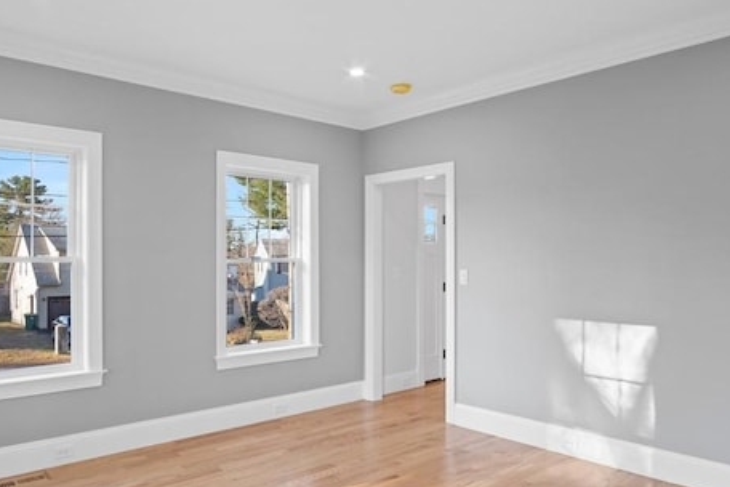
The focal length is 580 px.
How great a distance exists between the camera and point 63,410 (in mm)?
3810

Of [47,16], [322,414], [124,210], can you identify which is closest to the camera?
[47,16]

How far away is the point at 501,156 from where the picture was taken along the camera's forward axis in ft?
15.2

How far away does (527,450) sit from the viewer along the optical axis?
4.20 meters

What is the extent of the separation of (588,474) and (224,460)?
2.42 metres

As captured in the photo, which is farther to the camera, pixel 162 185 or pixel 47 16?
pixel 162 185

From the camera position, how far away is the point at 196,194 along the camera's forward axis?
4.54 meters

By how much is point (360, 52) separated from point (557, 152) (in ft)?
5.23

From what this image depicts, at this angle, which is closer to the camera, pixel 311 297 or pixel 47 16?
pixel 47 16

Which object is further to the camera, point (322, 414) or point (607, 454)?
point (322, 414)

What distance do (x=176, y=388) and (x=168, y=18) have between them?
2.64 metres

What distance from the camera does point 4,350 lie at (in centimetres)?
370

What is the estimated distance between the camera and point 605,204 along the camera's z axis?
13.2 ft

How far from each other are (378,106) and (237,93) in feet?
4.36

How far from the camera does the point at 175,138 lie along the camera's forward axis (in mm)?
4452

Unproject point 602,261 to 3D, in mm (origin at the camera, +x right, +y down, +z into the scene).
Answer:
(1616, 131, 4010)

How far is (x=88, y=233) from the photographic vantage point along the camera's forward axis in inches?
156

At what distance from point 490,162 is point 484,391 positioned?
1.84 meters

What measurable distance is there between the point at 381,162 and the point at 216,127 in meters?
1.65

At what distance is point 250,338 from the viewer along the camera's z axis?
5024mm

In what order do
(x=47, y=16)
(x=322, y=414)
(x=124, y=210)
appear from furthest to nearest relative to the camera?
1. (x=322, y=414)
2. (x=124, y=210)
3. (x=47, y=16)

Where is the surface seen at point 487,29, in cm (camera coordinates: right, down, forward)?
(75, -131, 366)

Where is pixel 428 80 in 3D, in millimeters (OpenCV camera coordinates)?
(491, -1269, 4628)
